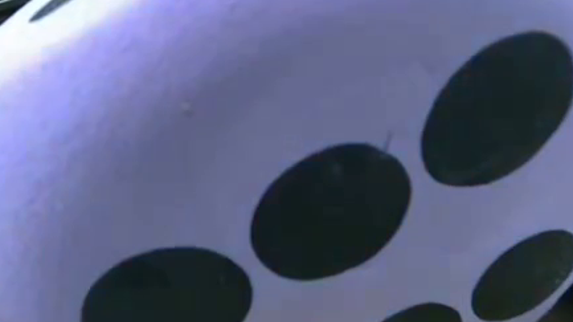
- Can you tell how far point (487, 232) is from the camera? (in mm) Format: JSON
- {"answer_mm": 65}
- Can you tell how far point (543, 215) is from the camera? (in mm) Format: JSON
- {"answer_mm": 67}
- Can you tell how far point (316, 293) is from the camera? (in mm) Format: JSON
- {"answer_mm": 61}
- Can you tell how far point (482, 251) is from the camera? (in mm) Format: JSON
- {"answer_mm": 67}
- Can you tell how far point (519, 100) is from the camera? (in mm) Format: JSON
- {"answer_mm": 56}
